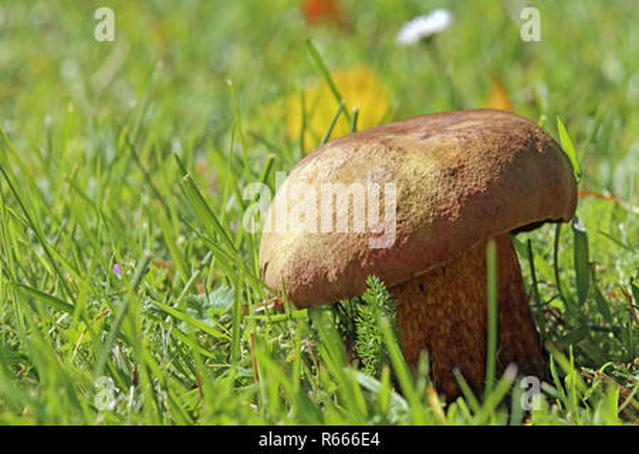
Can I get the width of the mushroom stem near (465,318)?
=> 0.049 m or so.
From the image, estimate how long the small green plant sprout near (372,325) really is.
=> About 0.031 m, I think.
How far into the scene is the small green plant sprout near (372,325), counting from the camera?
=> The camera is 0.374 m from the small green plant sprout near (372,325).
